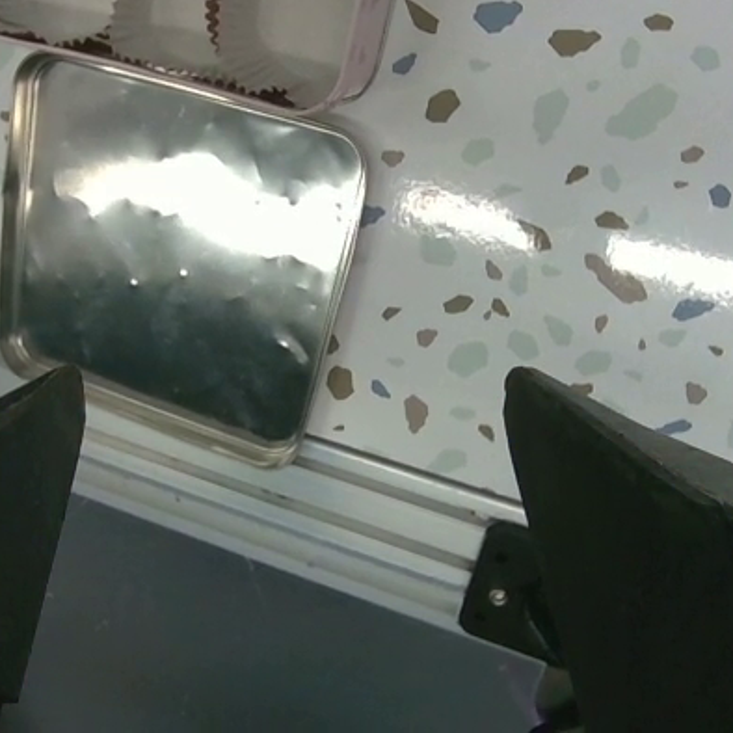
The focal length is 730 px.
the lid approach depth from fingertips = 18.5cm.
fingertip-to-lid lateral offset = Left by 5.7cm.
